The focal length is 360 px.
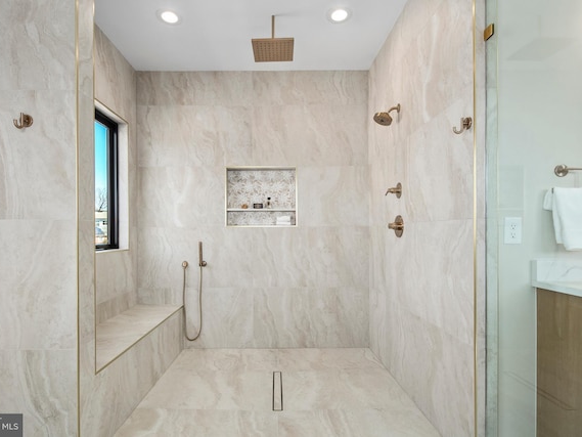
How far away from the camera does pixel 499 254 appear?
1.49 m

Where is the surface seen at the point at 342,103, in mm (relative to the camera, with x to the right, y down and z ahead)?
(467, -1053, 3346)

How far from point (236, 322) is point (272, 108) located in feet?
6.52

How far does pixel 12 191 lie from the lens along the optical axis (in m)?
1.63

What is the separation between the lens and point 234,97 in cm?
331

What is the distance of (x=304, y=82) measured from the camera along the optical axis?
131 inches

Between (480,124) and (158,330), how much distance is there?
2440 mm

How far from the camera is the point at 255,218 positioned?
3.42m

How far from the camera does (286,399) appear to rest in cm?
235

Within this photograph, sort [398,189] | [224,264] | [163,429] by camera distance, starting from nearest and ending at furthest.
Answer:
[163,429], [398,189], [224,264]

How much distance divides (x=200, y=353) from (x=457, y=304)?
2.28 m

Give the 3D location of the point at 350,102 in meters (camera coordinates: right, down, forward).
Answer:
(0.54, -1.06, 3.35)

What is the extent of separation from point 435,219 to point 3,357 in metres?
2.24

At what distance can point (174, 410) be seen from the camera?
2210mm

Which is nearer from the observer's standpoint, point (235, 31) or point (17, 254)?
point (17, 254)

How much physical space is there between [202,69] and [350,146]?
60.1 inches

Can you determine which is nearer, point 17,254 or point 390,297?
point 17,254

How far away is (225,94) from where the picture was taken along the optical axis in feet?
10.8

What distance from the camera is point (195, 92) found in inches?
130

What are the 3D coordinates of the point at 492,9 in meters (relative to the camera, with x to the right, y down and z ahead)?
(0.82, -0.86, 1.51)

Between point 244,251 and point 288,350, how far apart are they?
3.20 ft

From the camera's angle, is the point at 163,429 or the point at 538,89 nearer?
the point at 538,89

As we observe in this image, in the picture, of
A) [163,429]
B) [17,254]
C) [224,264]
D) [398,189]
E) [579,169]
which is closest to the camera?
[579,169]
